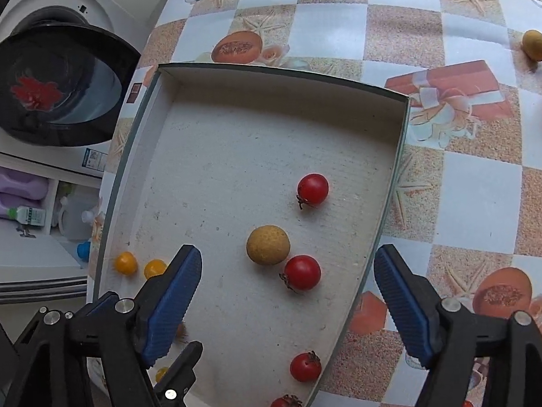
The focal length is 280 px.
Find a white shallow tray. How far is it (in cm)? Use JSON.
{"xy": [222, 142], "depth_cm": 21.5}
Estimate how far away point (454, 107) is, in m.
0.169
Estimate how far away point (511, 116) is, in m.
0.153
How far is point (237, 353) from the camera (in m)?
0.180
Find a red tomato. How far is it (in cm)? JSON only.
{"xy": [305, 369], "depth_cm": 15.0}
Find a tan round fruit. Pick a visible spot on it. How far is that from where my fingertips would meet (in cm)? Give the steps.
Where the fingertips would meet: pixel (289, 253), depth ≈ 12.9 cm
Tan round fruit: pixel (267, 244), depth ≈ 16.8 cm
Ahead = object depth - fingertip depth = 16.8 - 12.9 = 3.9 cm
Right of the fingertips ≈ -1.3 cm
Down from the fingertips ≈ 0.5 cm
Total distance = √(ahead² + right² + down²) = √(3.9² + (-1.3)² + 0.5²) = 4.1 cm
